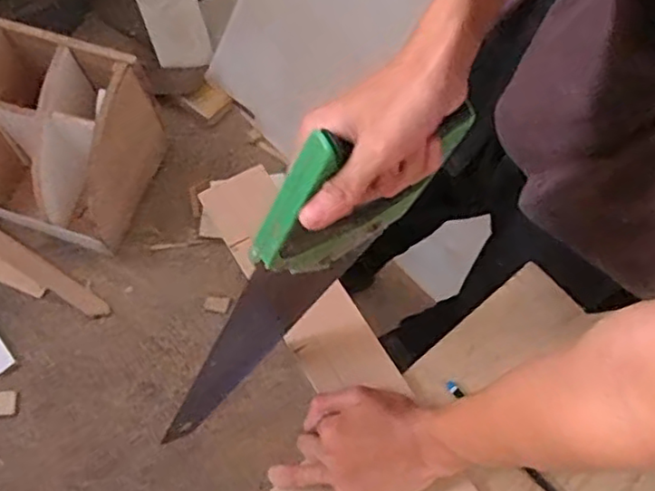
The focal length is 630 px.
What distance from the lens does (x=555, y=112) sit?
523 millimetres

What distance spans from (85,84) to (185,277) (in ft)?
1.441

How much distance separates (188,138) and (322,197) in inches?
46.44

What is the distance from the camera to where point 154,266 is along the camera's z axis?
4.502 feet

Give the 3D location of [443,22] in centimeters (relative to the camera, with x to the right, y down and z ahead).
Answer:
(6.5, -12.6, 35.7)

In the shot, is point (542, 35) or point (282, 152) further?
point (282, 152)

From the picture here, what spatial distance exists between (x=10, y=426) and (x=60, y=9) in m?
1.110

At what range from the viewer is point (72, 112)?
47.39 inches

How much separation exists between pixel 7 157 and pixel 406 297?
88.3 cm

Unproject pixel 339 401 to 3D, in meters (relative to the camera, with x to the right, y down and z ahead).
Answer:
(0.010, 0.134, 0.542)

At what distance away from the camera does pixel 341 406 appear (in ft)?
1.771

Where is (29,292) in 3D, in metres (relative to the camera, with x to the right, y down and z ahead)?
(-0.632, 0.099, 1.335)

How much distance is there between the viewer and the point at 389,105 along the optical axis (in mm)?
359

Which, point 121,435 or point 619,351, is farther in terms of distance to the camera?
point 121,435

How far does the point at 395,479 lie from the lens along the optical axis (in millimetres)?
516

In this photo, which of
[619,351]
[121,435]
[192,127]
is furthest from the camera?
[192,127]

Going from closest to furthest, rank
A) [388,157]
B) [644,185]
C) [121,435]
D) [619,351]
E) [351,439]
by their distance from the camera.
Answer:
1. [619,351]
2. [388,157]
3. [644,185]
4. [351,439]
5. [121,435]

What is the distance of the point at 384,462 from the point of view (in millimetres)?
514

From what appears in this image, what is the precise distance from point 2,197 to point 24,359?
1.125 ft

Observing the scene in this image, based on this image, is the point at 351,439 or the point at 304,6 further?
the point at 304,6

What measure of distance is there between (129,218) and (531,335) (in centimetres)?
102.8

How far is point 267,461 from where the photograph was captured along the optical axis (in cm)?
129.2

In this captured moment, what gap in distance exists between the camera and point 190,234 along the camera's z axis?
139.8 centimetres
